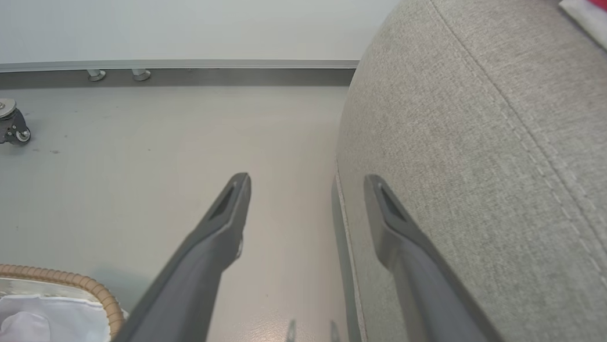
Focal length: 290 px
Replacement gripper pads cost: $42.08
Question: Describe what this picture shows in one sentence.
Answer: A two-fingered gripper is held above a smooth grey floor, with a large piece of grey fabric-covered furniture on the right and part of a lined basket at the lower left.

Question: distance camera the seat at (506, 124)
Answer: 132 mm

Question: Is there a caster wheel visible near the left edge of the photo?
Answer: Yes, there is a small caster wheel near the left edge.

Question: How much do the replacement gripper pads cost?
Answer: The replacement gripper pads cost $42.08.

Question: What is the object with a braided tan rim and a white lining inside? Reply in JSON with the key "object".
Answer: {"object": "basket"}

